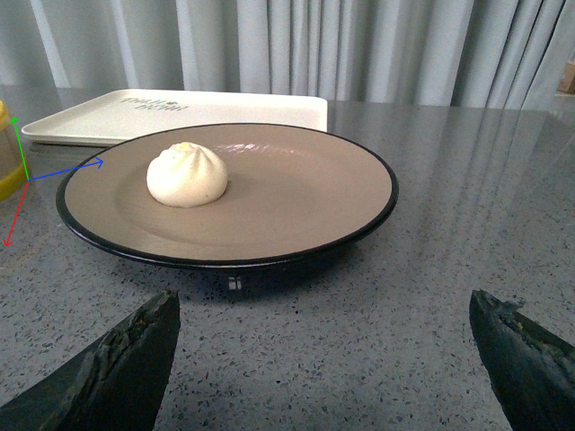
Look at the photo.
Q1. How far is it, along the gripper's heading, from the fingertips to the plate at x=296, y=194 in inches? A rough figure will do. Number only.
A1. 7

